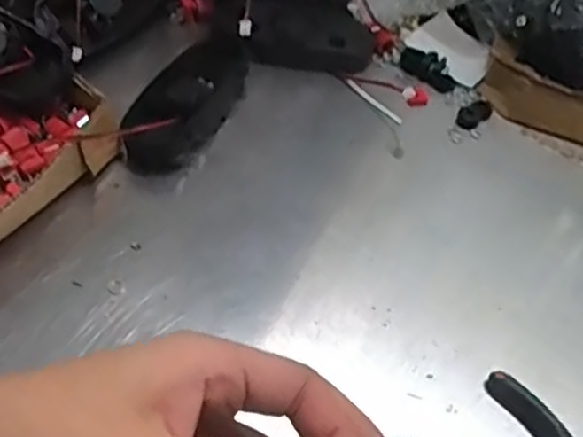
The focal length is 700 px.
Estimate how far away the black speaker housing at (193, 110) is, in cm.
44.4
